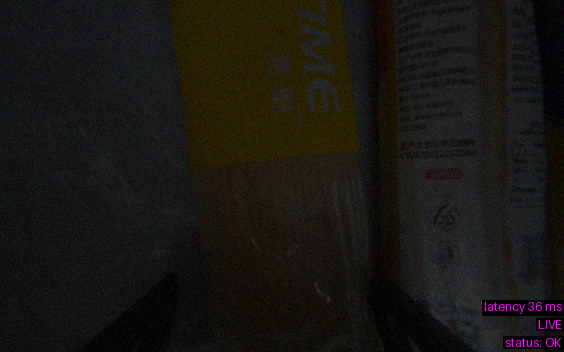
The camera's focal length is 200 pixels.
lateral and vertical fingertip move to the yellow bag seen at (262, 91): Left by 0.4 cm, then up by 8.0 cm
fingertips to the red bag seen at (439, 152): Right by 7.3 cm, then up by 5.6 cm, then forward by 1.9 cm
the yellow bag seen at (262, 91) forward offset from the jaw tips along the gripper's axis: 1.8 cm
